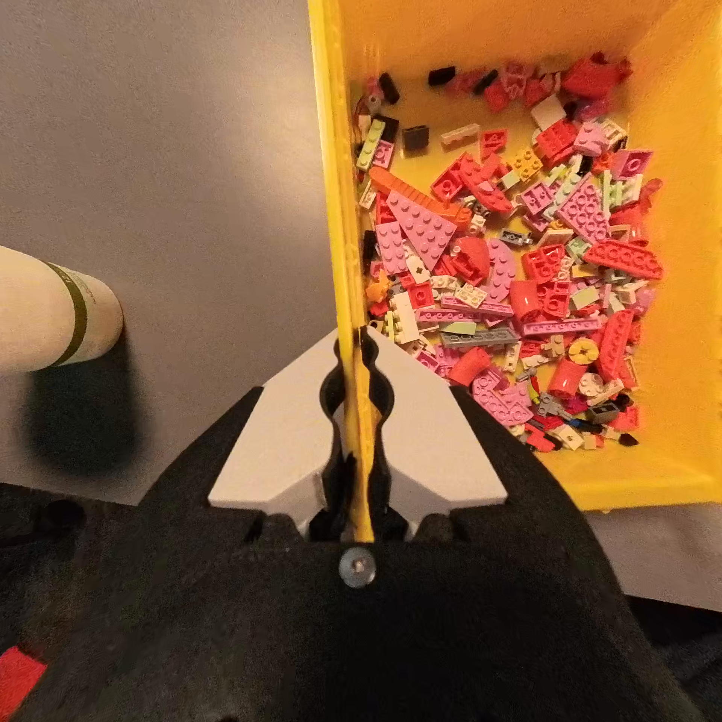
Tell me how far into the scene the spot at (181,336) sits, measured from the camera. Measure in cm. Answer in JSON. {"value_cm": 22.2}
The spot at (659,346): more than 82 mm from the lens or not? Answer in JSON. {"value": true}
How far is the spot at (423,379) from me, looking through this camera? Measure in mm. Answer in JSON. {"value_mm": 100}
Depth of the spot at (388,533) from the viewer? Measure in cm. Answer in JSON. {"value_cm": 18.4}
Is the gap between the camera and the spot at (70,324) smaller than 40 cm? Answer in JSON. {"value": true}
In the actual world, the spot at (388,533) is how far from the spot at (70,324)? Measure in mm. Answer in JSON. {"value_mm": 227}
